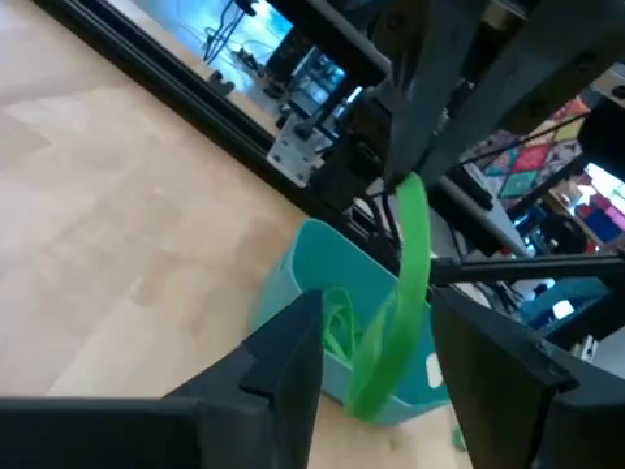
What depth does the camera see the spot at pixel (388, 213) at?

50.3 cm

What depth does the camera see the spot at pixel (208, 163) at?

40.0 cm

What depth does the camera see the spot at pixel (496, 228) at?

82.2 cm

